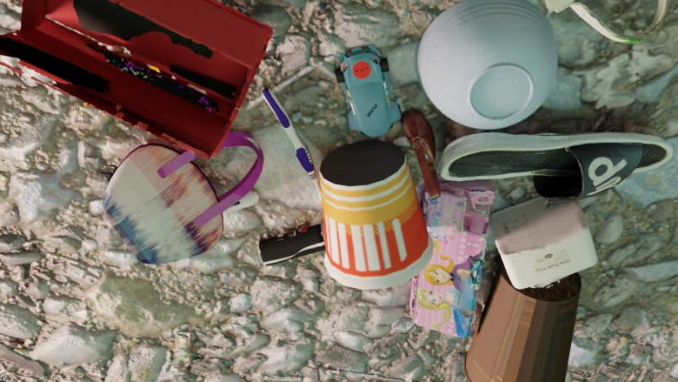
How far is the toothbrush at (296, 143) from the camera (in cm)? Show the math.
Edge pixels: (264, 88), (319, 188)
True size parallel to the image plane ≈ 12.7 cm
Size in pixels = √((319 − 264)² + (188 − 88)²) = 114 px
Focal length ≈ 800 px
Depth = focal length × true size / size in pixels = 800 × 12.7 / 114 = 89.1 cm
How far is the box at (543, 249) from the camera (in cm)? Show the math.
Edge pixels: (500, 258), (586, 224)
True size parallel to the image plane ≈ 11.0 cm
Size in pixels = √((586 − 500)² + (258 − 224)²) = 92 px
Depth = focal length × true size / size in pixels = 800 × 11.0 / 92 = 95.7 cm
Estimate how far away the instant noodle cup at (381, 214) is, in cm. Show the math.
Edge pixels: (374, 140), (374, 289)
True size parallel to the image plane ≈ 16.5 cm
Size in pixels = 289 − 140 = 149 px
Depth = focal length × true size / size in pixels = 800 × 16.5 / 149 = 88.6 cm
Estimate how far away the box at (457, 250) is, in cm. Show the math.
Edge pixels: (460, 182), (435, 331)
True size parallel to the image plane ≈ 18.3 cm
Size in pixels = √((460 − 435)² + (331 − 182)²) = 151 px
Depth = focal length × true size / size in pixels = 800 × 18.3 / 151 = 97.0 cm
